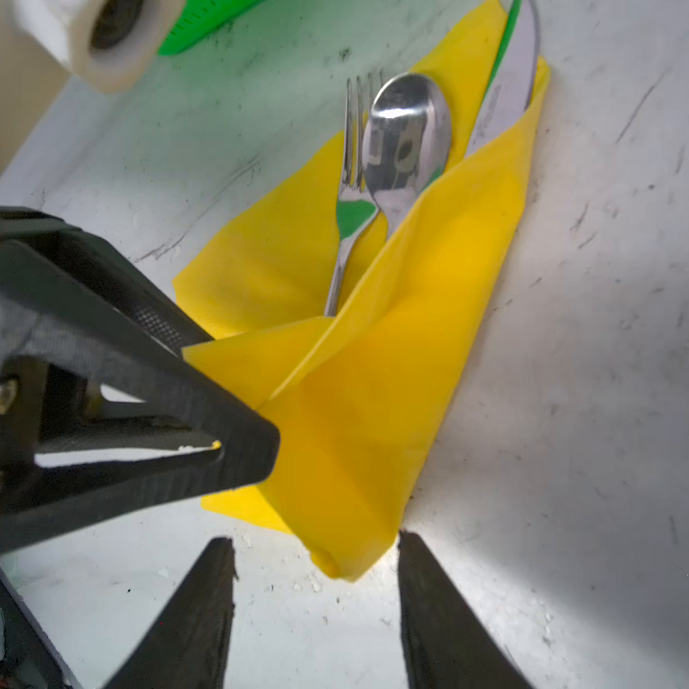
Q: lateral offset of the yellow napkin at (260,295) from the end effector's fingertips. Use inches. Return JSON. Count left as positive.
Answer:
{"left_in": 0.9}
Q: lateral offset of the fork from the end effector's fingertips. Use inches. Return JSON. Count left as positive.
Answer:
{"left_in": -0.9}
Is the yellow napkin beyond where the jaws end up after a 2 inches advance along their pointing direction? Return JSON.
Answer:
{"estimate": true}
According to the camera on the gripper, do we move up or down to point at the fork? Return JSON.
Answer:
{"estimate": "up"}
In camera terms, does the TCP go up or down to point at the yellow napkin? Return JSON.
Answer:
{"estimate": "up"}
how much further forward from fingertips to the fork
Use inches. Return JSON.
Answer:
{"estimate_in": 4.3}
